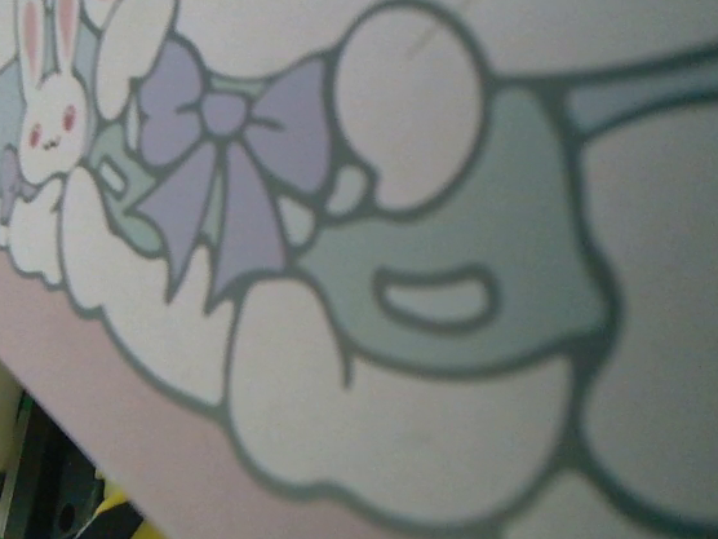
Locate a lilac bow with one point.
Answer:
(227,151)

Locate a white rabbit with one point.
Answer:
[47,100]

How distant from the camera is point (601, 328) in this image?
0.146 feet

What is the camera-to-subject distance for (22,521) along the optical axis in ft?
0.389

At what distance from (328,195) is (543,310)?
1.04 inches

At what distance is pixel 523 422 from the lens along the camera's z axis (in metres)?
0.047

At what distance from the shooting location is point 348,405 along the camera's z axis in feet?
0.175

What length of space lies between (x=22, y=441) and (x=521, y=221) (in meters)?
0.129

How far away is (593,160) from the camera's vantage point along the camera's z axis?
0.148 feet

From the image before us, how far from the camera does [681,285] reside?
0.042m

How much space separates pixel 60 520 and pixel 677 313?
14.0 centimetres

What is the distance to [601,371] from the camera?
0.146ft

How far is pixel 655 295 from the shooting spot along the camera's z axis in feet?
0.141

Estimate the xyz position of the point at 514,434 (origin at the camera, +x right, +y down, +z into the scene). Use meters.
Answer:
(0.014, 0.015, 0.047)

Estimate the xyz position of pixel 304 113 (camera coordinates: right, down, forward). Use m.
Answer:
(-0.007, -0.019, 0.060)
